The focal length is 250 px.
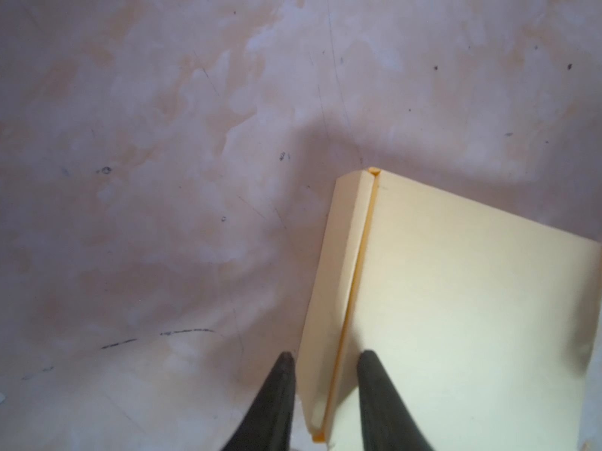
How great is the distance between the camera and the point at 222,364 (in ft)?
0.44

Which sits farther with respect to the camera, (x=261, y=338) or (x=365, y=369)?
(x=261, y=338)

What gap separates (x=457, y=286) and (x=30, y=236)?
0.594 ft

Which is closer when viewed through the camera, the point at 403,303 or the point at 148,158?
the point at 403,303

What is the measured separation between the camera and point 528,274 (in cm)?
11.0

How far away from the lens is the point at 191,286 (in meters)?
0.13

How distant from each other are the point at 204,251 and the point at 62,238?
5.6 centimetres

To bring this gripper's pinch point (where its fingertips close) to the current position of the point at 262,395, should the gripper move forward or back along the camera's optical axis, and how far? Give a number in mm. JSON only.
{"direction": "back", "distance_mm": 20}

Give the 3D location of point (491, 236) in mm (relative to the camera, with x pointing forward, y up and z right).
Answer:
(107, -5, 86)

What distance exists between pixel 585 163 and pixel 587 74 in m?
0.06

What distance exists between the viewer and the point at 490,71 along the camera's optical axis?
148 millimetres

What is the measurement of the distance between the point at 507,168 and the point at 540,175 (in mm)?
30

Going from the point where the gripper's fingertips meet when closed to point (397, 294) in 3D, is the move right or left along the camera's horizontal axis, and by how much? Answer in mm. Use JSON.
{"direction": "right", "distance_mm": 30}

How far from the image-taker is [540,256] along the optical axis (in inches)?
4.41

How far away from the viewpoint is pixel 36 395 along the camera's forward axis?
12.3 cm

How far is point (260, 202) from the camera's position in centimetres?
13.2

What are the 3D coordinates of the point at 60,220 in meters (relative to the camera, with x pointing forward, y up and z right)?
(0.119, 0.002, -0.101)

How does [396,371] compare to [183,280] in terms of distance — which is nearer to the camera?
[396,371]

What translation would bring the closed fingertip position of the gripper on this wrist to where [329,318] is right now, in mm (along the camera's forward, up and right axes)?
(5, 16, 3)

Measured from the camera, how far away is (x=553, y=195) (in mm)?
164

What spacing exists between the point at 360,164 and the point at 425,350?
0.09 meters

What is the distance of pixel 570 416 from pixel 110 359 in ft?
0.75

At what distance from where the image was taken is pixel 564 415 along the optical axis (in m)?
0.12

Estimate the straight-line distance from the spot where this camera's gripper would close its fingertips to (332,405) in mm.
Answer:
14

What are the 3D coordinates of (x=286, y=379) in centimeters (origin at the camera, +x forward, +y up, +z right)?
(8.2, -4.5, -0.4)
